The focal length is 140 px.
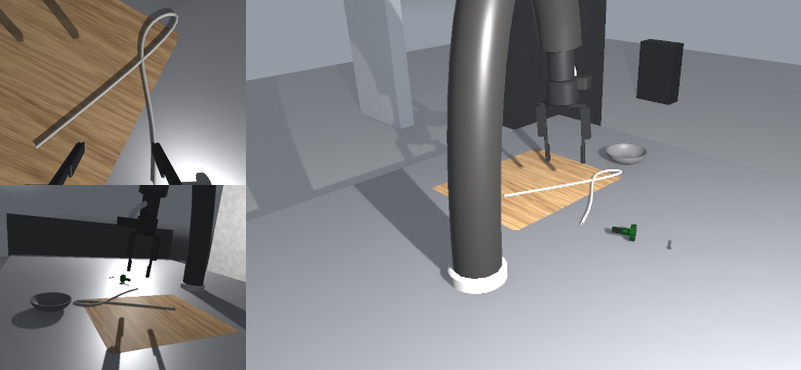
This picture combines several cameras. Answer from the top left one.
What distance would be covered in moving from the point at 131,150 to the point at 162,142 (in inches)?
1.89

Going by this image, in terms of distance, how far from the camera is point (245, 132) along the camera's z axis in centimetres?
21.6

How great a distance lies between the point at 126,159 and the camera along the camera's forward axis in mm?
209

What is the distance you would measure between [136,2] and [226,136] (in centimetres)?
24.1

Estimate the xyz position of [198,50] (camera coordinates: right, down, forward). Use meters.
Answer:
(0.112, -0.061, 0.205)

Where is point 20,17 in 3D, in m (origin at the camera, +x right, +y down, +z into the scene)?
(-0.140, -0.103, 0.190)

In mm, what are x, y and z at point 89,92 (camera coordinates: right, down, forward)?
(-48, 0, 200)

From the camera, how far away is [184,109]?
209 mm

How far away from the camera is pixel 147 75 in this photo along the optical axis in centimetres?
20.3

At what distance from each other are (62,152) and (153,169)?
0.138m

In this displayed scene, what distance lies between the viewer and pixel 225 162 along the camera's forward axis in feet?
0.713

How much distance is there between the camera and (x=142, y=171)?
0.211m

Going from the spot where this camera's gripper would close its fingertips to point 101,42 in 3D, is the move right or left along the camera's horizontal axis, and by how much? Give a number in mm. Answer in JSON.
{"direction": "left", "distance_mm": 26}

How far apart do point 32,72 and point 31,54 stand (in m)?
0.025

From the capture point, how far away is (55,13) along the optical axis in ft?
0.629

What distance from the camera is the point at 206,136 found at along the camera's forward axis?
21.3cm

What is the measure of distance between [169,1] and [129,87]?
0.134 m

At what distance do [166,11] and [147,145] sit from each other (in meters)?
0.197

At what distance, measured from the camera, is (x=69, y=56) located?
19.6 centimetres

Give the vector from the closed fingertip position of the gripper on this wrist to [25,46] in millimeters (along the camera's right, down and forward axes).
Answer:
(-130, -114, 64)

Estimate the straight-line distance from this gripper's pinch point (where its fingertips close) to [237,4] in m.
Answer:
0.259

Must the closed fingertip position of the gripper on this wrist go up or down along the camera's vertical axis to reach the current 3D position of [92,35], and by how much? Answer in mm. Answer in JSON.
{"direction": "up", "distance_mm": 130}
